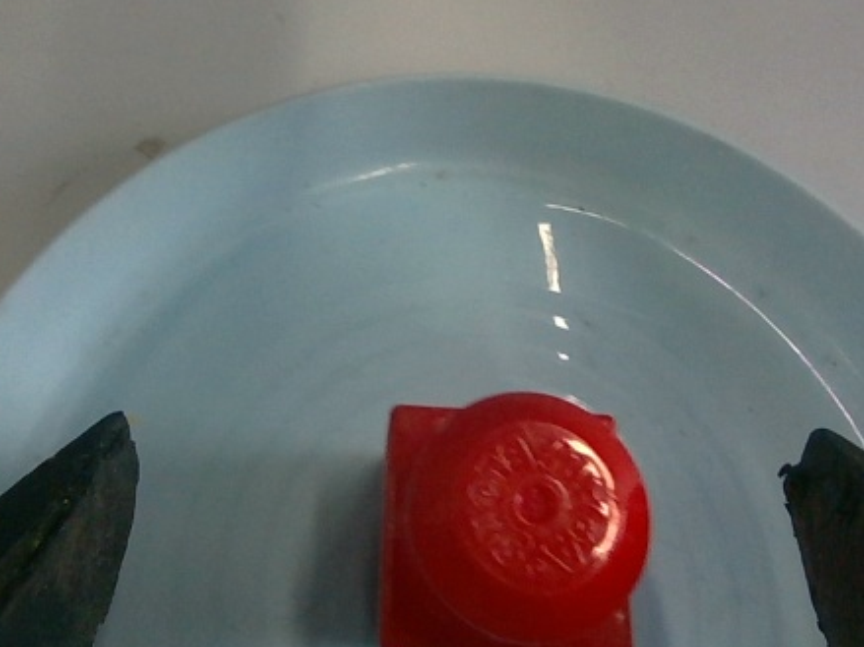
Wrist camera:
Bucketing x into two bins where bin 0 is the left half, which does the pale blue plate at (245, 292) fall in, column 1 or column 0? column 0
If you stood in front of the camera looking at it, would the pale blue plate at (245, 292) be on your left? no
